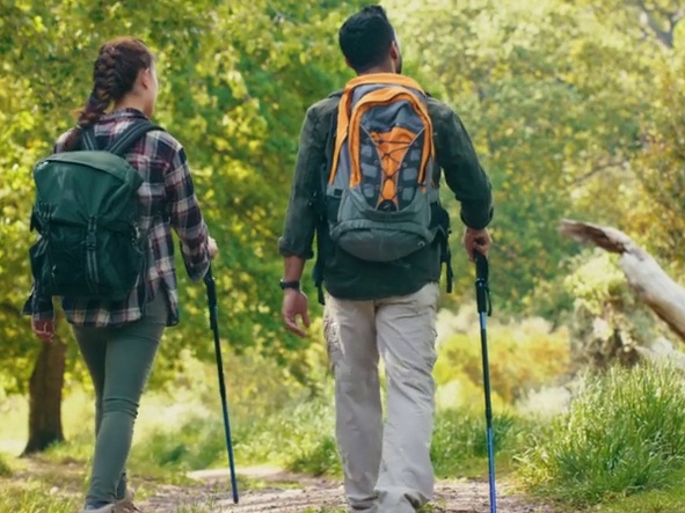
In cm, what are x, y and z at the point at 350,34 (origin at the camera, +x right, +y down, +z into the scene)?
(4, -95, 603)

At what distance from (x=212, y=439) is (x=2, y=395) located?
647 inches

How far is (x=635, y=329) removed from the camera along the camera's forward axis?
14.0 meters

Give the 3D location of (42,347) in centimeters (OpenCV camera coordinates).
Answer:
(-429, 131, 2013)

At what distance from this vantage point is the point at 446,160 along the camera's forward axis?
591 cm

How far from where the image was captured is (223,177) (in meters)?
18.3

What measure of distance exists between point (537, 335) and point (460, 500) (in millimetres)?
18781

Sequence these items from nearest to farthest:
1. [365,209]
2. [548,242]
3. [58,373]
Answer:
[365,209] → [58,373] → [548,242]

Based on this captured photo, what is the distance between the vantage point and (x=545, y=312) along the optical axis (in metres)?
37.3

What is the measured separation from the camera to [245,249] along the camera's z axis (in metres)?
17.8

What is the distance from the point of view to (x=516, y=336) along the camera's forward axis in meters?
28.1

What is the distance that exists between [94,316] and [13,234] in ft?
31.8

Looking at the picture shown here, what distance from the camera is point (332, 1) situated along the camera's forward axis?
2207 centimetres

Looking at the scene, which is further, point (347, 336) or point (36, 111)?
point (36, 111)

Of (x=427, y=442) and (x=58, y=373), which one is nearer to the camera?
(x=427, y=442)

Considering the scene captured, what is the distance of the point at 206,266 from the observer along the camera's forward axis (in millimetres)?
6377

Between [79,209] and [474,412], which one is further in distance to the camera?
[474,412]

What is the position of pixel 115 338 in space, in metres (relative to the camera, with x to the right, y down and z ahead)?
(-0.98, 0.35, 6.08)

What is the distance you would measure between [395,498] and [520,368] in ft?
60.3

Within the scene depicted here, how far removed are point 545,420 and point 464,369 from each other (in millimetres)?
15675

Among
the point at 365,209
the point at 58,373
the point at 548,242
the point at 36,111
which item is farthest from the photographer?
the point at 548,242

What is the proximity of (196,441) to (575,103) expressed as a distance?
75.7 feet

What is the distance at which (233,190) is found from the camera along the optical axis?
18699 millimetres
